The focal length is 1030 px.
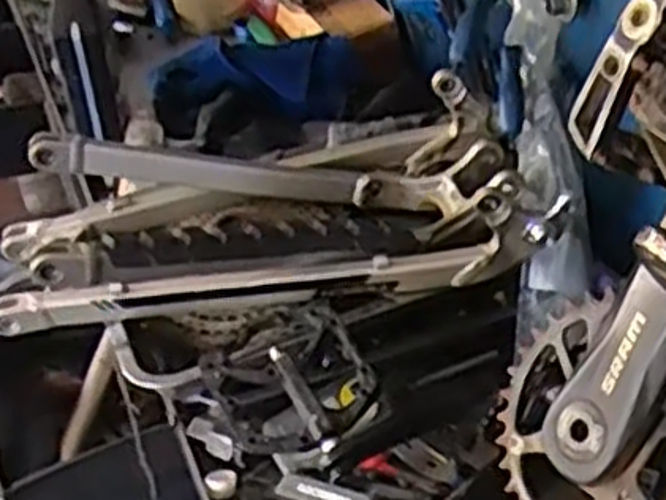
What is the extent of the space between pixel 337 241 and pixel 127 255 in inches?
6.46

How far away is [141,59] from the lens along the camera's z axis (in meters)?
1.44

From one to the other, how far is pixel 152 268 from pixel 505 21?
0.41 m

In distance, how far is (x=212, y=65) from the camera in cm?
115.2

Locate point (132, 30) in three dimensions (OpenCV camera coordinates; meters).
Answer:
(-0.269, -0.295, 1.435)

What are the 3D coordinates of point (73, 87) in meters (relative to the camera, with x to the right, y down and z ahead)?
(-0.258, -0.162, 1.072)

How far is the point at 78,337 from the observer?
125.3 centimetres

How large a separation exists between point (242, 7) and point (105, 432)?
62.0 centimetres

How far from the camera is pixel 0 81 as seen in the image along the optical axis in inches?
67.07

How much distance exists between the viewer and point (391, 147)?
947 millimetres

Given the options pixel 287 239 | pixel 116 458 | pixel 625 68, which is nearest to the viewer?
pixel 625 68

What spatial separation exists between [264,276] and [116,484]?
1.141 ft

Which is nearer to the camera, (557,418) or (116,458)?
(557,418)

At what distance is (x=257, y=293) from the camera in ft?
2.75

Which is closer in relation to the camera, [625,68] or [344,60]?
[625,68]

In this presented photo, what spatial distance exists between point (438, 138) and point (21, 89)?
996mm

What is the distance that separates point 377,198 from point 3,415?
21.41 inches

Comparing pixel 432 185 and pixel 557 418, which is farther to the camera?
pixel 432 185

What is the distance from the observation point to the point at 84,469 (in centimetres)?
103.2

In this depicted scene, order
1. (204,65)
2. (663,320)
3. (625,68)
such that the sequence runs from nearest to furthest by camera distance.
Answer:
(625,68)
(663,320)
(204,65)

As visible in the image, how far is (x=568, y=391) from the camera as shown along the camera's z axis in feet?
1.57

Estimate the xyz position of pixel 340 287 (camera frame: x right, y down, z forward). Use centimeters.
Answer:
(0.7, 3.0, 82.8)

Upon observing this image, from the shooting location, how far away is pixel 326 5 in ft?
4.28
